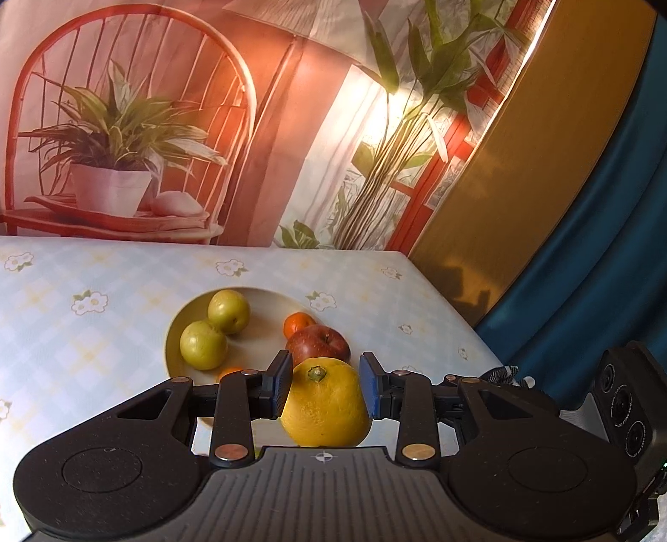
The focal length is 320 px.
farther one between the red apple @ 320,343 and the blue curtain @ 586,272: blue curtain
the beige plate @ 174,335 distance from viewpoint (centimetres): 27.1
depth of the large yellow citrus @ 326,412 (centimetres): 14.5
depth at the spot at pixel 286,8 (centimetres): 32.8
real distance the blue curtain @ 586,272 to the spot at pixel 472,412 (centimetres): 78.2
estimated depth of the spot at pixel 86,186 (centimetres): 36.8
the spot at pixel 214,107 depth estimate (centimetres): 39.4
